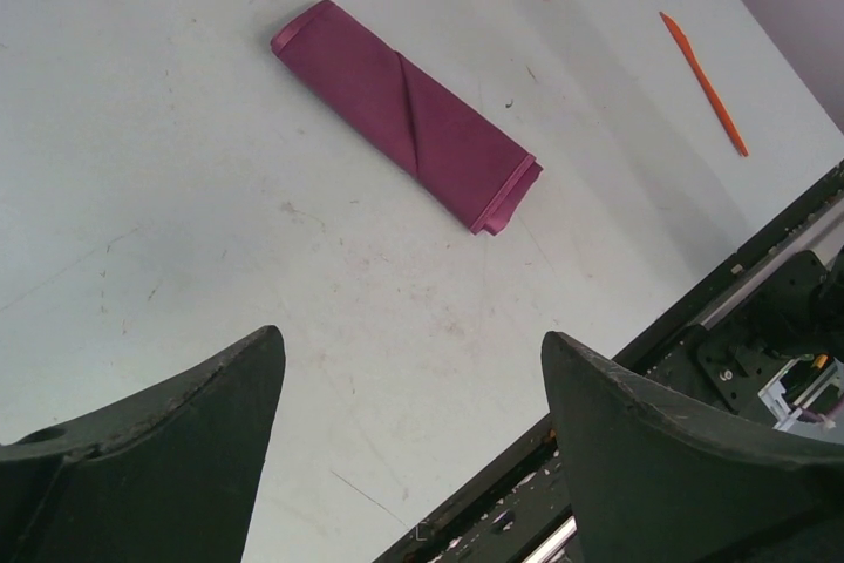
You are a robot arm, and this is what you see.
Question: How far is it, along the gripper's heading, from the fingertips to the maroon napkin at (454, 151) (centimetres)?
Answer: 29.0

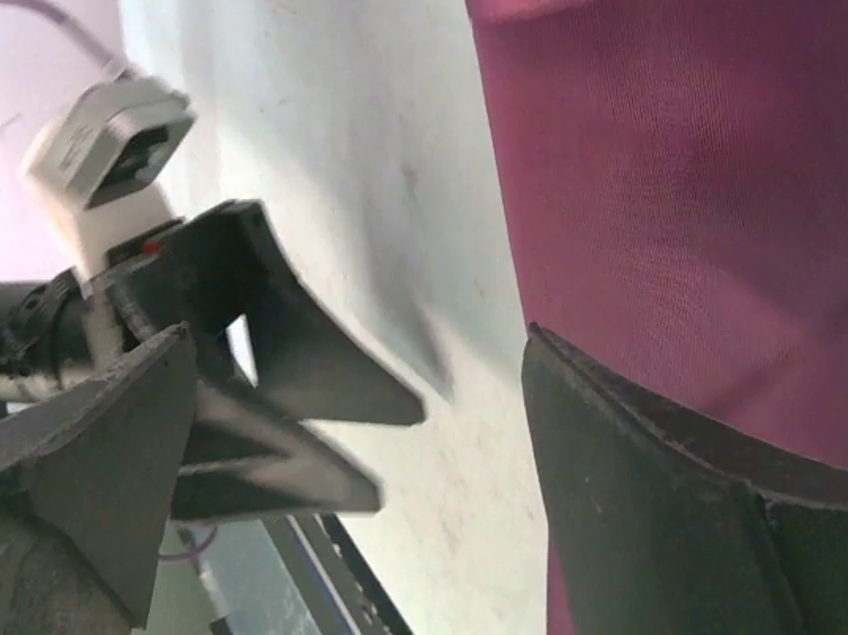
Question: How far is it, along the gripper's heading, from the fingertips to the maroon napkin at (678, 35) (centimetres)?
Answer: 3.5

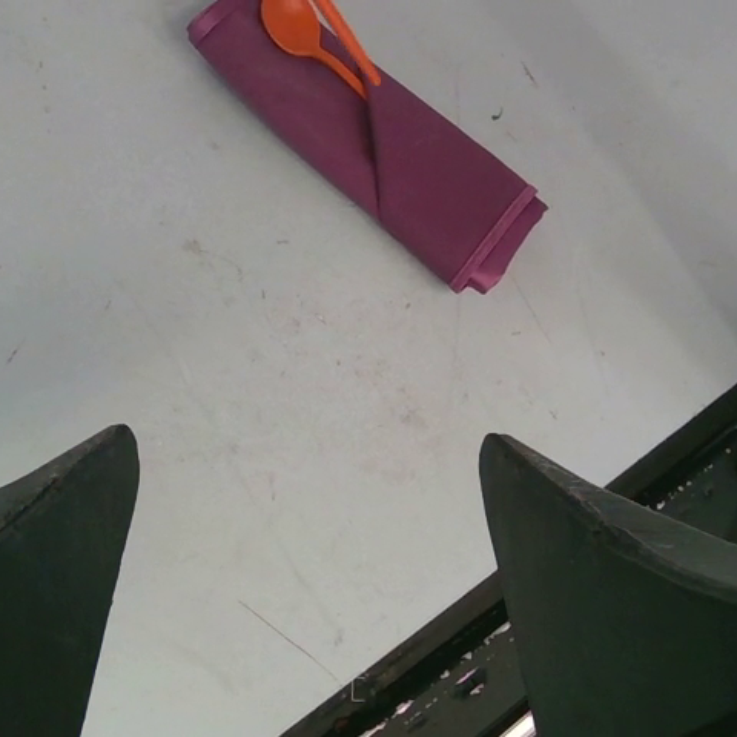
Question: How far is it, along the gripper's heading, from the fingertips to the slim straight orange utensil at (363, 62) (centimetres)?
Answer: 35.0

